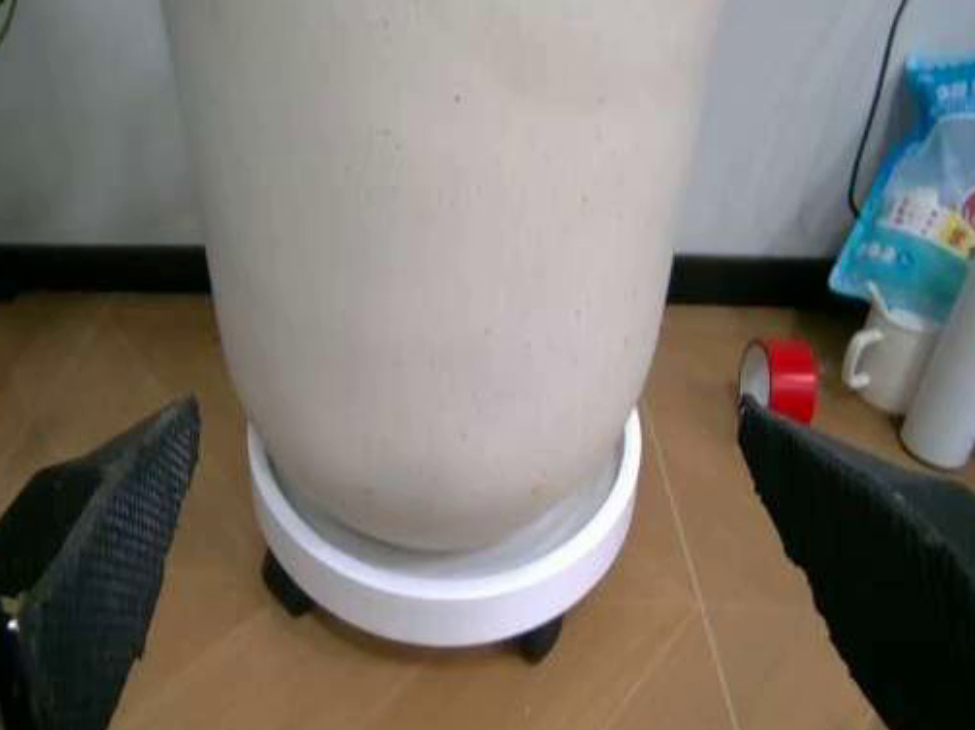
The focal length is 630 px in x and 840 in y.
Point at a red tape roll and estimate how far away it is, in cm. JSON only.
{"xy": [780, 378], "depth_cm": 70.1}
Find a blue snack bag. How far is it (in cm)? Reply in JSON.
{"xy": [917, 233], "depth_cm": 73.4}
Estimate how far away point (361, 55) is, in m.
0.316
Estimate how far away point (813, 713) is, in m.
0.540
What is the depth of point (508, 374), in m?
0.402
